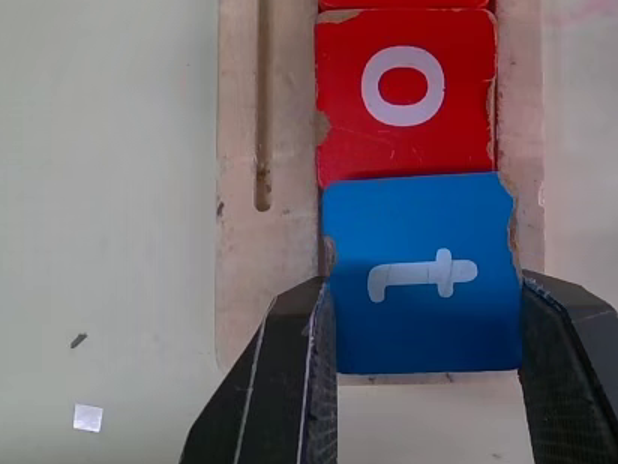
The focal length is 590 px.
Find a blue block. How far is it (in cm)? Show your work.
Location: (426, 286)
Opposite edges: (416, 177), (428, 372)
Apparent size = √((428 − 416)² + (372 − 177)²) = 195 px
Actual size ≈ 3.0 cm
Depth = focal length × actual size / apparent size = 590 × 3.0 / 195 = 9.1 cm
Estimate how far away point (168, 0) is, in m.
0.111
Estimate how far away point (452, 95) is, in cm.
10.0
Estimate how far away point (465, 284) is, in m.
0.090
